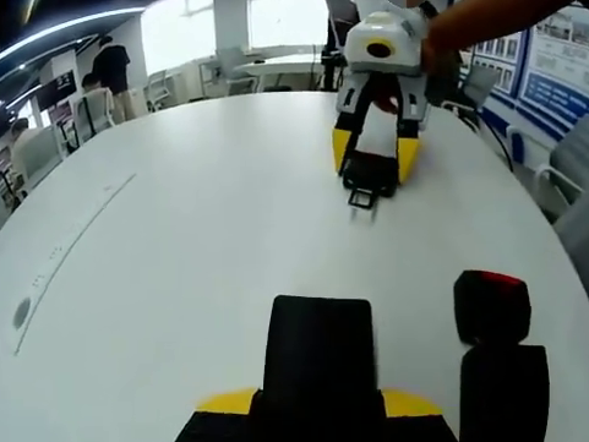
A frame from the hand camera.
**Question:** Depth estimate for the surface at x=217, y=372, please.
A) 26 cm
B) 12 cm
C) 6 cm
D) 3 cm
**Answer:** B

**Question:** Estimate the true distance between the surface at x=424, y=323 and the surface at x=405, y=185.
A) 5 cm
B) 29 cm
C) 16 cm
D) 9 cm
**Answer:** C

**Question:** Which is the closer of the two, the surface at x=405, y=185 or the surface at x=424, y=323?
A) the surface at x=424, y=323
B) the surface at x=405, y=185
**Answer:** A

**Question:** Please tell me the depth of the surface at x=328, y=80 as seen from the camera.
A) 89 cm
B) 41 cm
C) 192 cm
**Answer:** A

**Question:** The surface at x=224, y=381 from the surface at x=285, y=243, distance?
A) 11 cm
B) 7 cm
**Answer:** A

